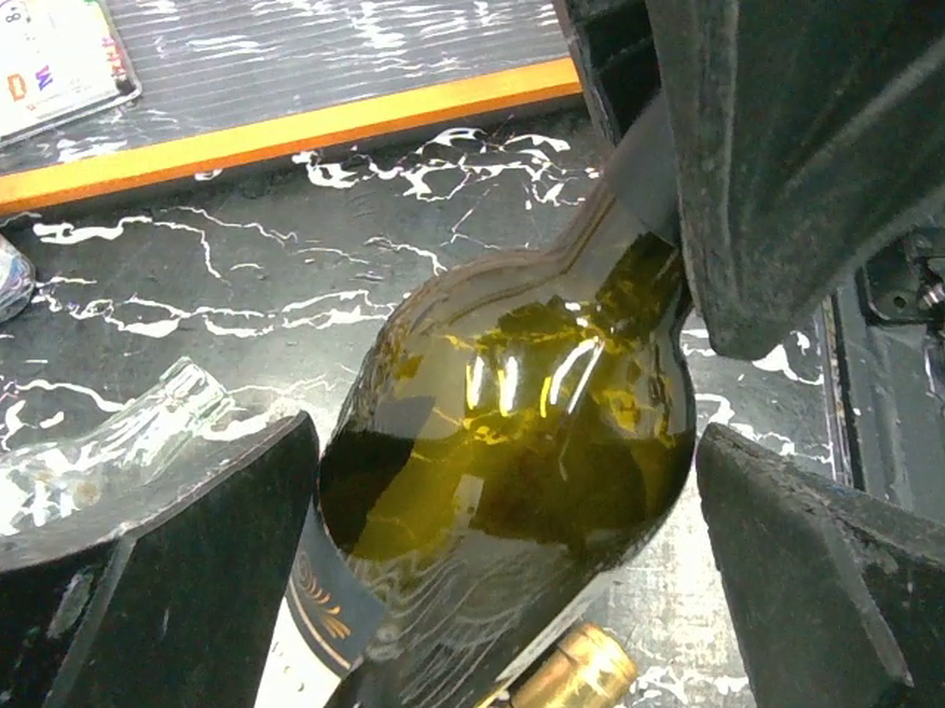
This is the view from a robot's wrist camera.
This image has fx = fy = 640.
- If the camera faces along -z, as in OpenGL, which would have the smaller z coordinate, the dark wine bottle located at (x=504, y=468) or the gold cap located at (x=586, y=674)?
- The gold cap.
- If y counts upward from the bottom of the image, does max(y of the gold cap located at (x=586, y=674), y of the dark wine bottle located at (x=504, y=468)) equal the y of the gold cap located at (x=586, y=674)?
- No.
